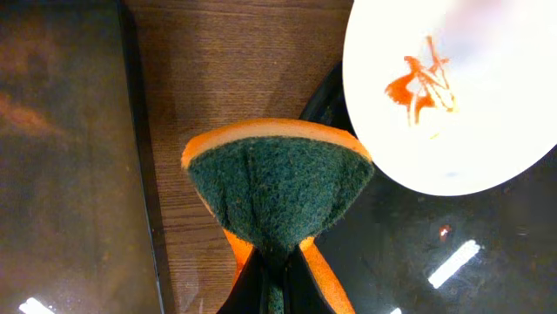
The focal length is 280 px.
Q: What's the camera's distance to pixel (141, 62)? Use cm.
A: Somewhere near 19.4 cm.
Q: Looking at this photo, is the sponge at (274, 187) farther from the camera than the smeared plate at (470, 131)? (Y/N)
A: N
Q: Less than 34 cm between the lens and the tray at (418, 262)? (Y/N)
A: Y
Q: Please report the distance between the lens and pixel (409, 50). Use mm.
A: About 180 mm.
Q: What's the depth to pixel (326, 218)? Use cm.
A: It's 8.0 cm away.
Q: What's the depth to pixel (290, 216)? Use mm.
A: Maybe 76 mm.
